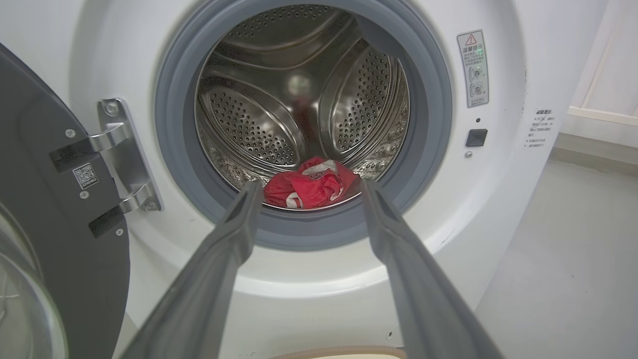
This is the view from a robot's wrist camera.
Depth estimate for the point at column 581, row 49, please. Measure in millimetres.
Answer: 246mm.
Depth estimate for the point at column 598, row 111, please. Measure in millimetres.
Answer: 1258mm.
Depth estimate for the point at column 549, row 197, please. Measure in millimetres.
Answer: 980mm.
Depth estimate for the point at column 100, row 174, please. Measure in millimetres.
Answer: 240mm.
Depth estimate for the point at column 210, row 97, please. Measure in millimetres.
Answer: 636mm.
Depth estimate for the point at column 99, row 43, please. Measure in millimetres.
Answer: 224mm.
